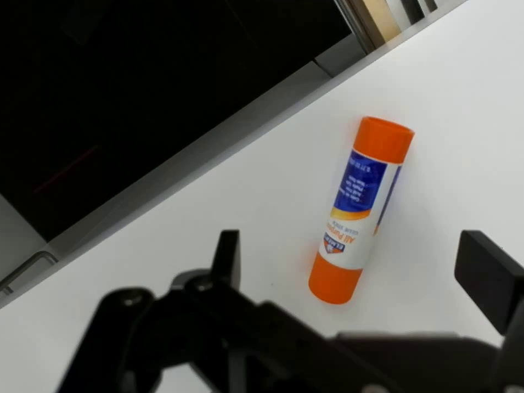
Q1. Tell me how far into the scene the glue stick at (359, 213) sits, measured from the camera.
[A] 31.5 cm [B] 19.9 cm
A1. [B] 19.9 cm

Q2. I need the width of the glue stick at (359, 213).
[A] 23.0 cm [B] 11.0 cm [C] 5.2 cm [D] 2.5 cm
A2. [D] 2.5 cm

